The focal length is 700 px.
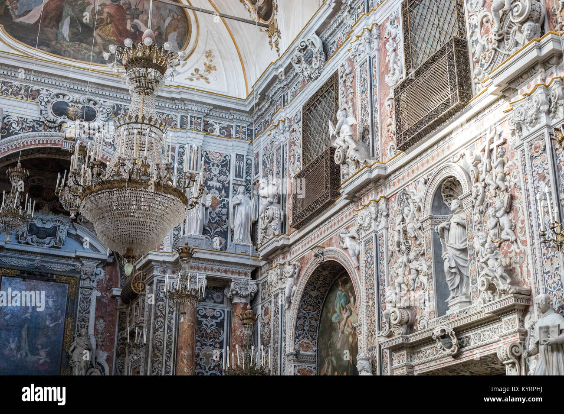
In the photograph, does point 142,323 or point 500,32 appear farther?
point 142,323

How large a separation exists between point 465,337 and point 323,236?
4.55 m

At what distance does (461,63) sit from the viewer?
918 cm

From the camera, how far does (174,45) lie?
17109mm

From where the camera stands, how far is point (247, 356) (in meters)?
12.9

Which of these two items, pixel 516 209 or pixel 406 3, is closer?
pixel 516 209

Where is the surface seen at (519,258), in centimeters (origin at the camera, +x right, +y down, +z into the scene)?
(261, 57, 770)

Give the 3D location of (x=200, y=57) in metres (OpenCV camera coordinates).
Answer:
(-1.99, -3.68, 17.12)

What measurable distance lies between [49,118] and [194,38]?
13.5ft

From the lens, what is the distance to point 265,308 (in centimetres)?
1435

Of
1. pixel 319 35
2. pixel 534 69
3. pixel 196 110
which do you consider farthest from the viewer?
pixel 196 110

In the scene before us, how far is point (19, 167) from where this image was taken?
14047 millimetres

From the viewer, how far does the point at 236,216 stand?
1558 centimetres

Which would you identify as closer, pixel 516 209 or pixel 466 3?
pixel 516 209

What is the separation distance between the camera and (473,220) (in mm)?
8602

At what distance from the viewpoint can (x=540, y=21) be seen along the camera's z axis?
7883mm

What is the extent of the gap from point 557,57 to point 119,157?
546cm

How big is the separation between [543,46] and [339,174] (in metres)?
5.09

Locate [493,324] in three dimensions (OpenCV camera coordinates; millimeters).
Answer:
(2379, 1318, 7840)

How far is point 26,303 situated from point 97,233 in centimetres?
926

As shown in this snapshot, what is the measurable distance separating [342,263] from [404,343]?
266 centimetres

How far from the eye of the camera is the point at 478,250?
8352mm

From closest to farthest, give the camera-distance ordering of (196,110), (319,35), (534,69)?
(534,69)
(319,35)
(196,110)
